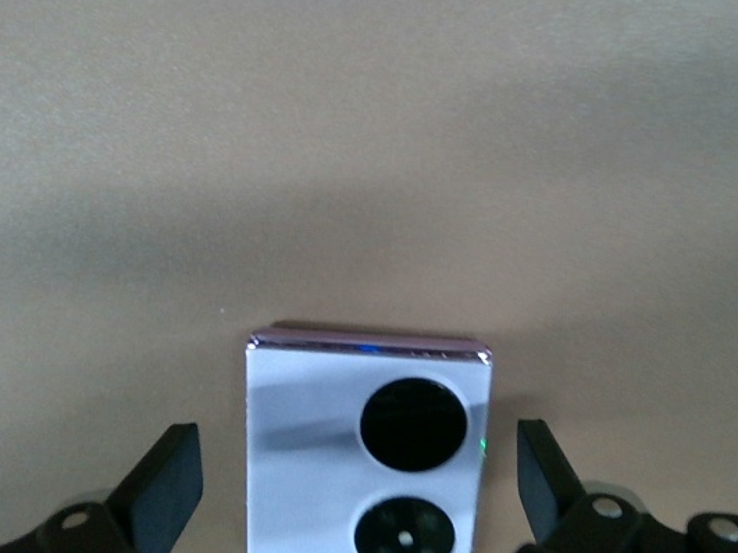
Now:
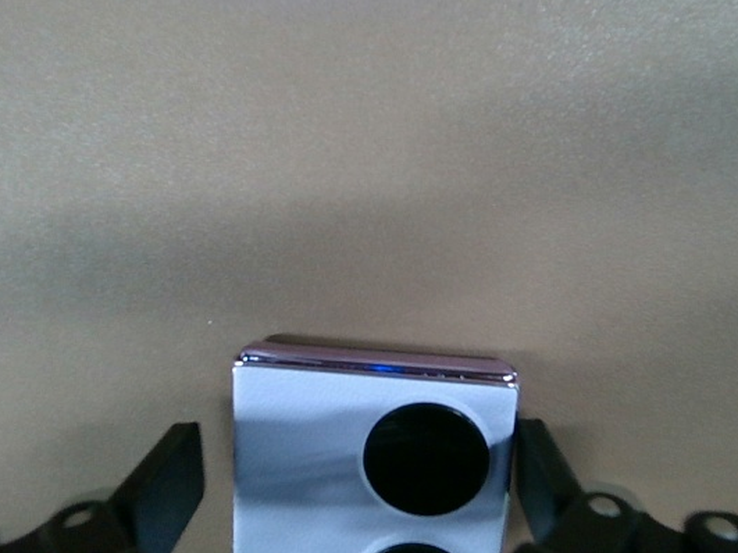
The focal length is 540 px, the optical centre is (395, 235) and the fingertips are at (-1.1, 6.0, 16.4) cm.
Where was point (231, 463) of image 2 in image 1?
[243, 434]
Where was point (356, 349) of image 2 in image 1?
[353, 332]
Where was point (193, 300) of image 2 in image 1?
[206, 290]
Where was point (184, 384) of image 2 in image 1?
[198, 364]
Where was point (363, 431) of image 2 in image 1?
[360, 402]
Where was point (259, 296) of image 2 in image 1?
[266, 286]
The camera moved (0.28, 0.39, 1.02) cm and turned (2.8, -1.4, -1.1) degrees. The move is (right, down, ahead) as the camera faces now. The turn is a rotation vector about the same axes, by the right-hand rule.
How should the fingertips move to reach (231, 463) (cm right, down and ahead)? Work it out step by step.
Same point in image 1: (243, 434)
Lens distortion: small
With the camera's turn undone = (243, 434) rotated by (-2.8, 1.4, 1.1) degrees = (250, 460)
Shift in x = 250 - 231 = 19 px
Pixels from centre = 250 - 395 = -145 px
Depth = (focal length * move right - pixels from centre * move ahead) / shift = (540 * 0.28 - (-145) * 1.02) / 19 = (151.2 - (-147.9)) / 19 = 299.1 / 19 = 15.7 cm
Right of the camera = (x - centre x) * depth / focal length = (231 - 395) * 15.7 / 540 = -4.8 cm
Down from the camera = (y - centre y) * depth / focal length = (463 - 235) * 15.7 / 540 = 6.6 cm
From the fingertips = (right, down, depth) - fingertips = (-4.8, 6.6, 15.7) - (-1.1, 6.0, 16.4) = (-3.7, 0.6, -0.7) cm
Between the fingers? maybe
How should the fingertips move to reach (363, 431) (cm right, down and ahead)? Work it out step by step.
Same point in image 1: (360, 402)
Lens distortion: small
With the camera's turn undone = (360, 402) rotated by (-2.8, 1.4, 1.1) degrees = (369, 431)
Shift in x = 369 - 363 = 6 px, too small to triangulate
Depth ≈ 13.4 cm
Right of the camera = (x - centre x) * depth / focal length = (363 - 395) * 13.4 / 540 = -0.8 cm
Down from the camera = (y - centre y) * depth / focal length = (431 - 235) * 13.4 / 540 = 4.9 cm
From the fingertips = (right, down, depth) - fingertips = (-0.8, 4.9, 13.4) - (-1.1, 6.0, 16.4) = (0.3, -1.1, -3.0) cm
Between the fingers? maybe
